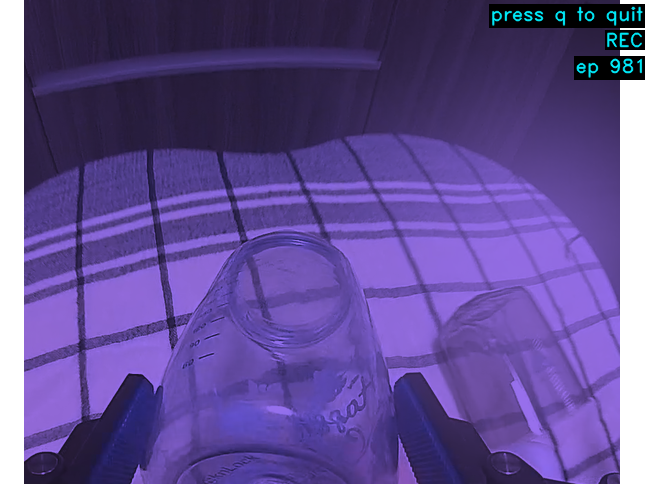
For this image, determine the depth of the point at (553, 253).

I'd estimate 36.7 centimetres.

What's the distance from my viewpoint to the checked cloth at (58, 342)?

Approximately 23.0 centimetres.

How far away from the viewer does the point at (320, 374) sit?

9.8 centimetres from the camera.

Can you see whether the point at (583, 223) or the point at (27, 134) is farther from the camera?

My answer is the point at (583, 223).

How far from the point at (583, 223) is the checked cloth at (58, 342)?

Roughly 92.3 centimetres in a straight line.

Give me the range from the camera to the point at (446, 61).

74.3 centimetres or so.

